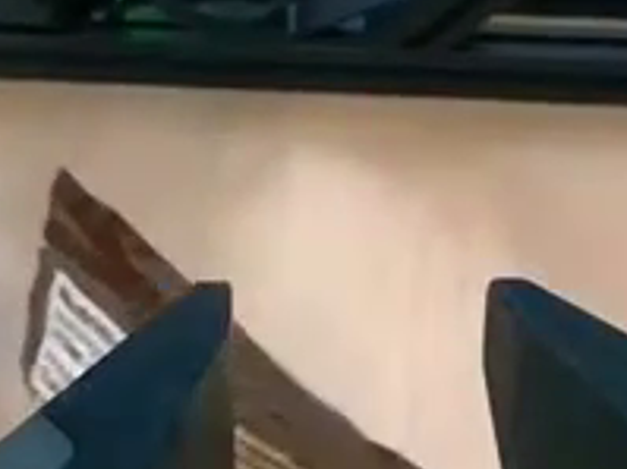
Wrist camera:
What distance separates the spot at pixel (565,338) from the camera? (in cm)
9.0 cm
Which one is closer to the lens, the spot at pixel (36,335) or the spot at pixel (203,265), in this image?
the spot at pixel (36,335)
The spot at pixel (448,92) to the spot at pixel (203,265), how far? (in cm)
11.4 cm
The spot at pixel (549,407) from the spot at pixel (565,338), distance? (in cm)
0.6 cm
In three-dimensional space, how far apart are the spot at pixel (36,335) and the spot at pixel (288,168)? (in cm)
17.3 cm
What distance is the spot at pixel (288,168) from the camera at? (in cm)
33.9 cm
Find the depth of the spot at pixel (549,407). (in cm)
8.9 cm
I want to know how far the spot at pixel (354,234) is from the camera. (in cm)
31.7 cm
